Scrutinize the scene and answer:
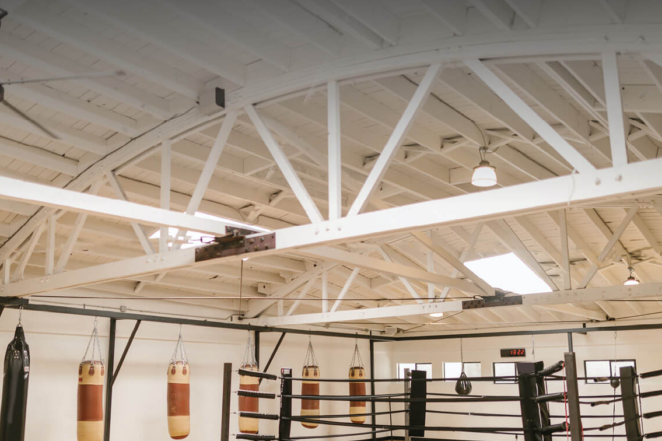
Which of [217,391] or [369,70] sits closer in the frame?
[369,70]

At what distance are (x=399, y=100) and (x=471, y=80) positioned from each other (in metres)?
0.66

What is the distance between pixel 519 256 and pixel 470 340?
6.12 m

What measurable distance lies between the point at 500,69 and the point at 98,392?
20.4 feet

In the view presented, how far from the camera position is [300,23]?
4.18 metres

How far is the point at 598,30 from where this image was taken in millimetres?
3701

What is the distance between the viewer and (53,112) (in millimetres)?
5482

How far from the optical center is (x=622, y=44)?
365 cm

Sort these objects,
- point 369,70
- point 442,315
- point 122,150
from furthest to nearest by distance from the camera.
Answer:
point 442,315, point 122,150, point 369,70

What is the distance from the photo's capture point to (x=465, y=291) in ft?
29.7

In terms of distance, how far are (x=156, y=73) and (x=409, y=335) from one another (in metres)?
12.2

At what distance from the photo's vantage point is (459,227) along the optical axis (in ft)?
32.0

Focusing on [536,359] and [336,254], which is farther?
[536,359]

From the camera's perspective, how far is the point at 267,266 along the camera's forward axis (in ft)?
35.4

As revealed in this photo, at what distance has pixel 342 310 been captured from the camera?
1214cm

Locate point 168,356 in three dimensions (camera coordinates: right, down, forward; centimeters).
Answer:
(-286, 240, 1070)

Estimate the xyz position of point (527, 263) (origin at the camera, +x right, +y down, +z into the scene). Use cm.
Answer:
(297, 66, 957)

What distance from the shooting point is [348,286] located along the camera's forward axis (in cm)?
976

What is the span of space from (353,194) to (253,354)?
5482 millimetres

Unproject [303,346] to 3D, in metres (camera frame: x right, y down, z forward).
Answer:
(-0.61, 2.78, 13.60)

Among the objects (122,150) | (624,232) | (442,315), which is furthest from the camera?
(442,315)

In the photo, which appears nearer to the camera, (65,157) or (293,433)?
(65,157)

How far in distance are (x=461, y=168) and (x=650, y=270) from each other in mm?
6266
